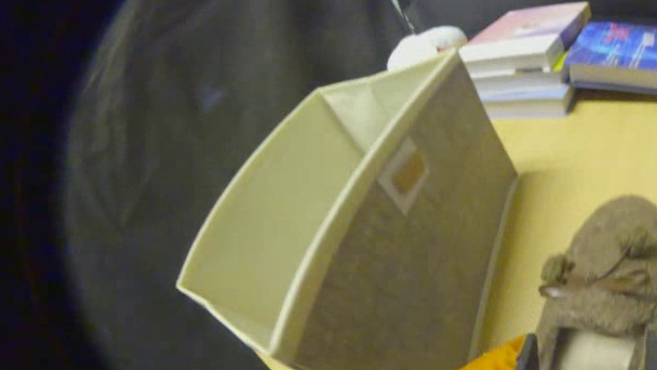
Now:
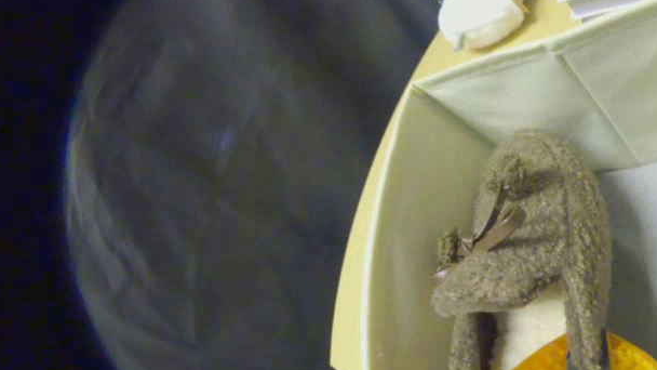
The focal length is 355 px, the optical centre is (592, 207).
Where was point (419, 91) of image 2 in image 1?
[320, 94]
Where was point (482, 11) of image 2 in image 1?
[414, 57]
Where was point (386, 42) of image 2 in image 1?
[361, 62]
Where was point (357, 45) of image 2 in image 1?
[338, 57]
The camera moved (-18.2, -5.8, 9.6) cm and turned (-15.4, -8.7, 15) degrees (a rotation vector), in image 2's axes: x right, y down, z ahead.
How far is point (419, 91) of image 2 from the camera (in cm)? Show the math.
In image 1: (320, 94)
Lens distortion: too large to triangulate
Depth by eye ~ 17.9 cm
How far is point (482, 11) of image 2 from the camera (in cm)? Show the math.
In image 1: (414, 57)
Lens distortion: too large to triangulate
Depth by eye ~ 39.0 cm
